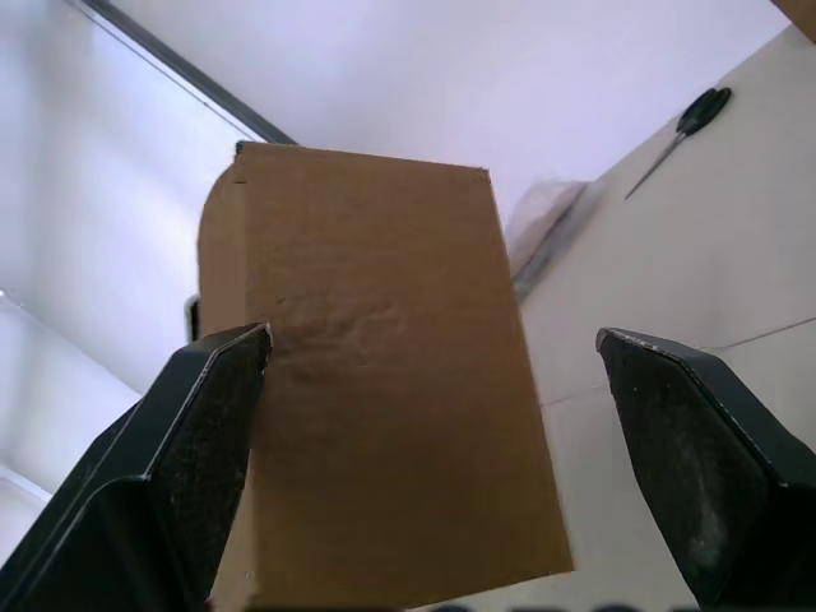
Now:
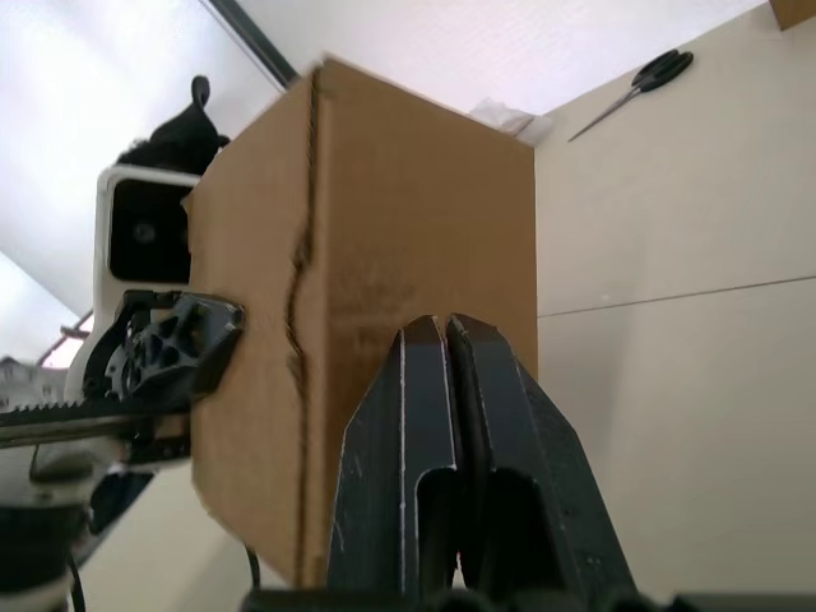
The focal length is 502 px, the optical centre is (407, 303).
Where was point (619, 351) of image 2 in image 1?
hidden
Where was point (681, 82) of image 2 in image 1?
[724, 117]
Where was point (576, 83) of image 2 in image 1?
[623, 142]
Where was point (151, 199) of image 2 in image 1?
hidden
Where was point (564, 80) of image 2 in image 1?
[610, 143]
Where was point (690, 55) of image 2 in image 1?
[727, 90]
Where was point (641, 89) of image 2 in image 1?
[686, 133]
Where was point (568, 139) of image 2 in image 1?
[624, 196]
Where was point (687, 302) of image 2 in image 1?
[771, 332]
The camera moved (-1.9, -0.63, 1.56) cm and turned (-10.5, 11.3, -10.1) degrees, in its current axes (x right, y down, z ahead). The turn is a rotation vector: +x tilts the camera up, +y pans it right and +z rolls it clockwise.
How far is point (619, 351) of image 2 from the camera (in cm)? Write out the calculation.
Match in image 1: hidden, so can't triangulate
Estimated depth ≈ 27.0 cm
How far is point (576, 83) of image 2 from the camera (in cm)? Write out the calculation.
Match in image 1: (623, 142)
Lens distortion: small
Without the rotation = (623, 142) rotated by (10.5, -11.3, 10.1) degrees = (557, 82)
Shift in x = 557 - 576 = -19 px
Pixels from centre = 557 - 407 = 150 px
Depth = (focal length · move right - pixels from centre · move ahead) / shift = (502 · (-1.9) - 150 · 1.56) / (-19) = (-953.8 - 234) / (-19) = -1187.8 / (-19) = 62.5 cm
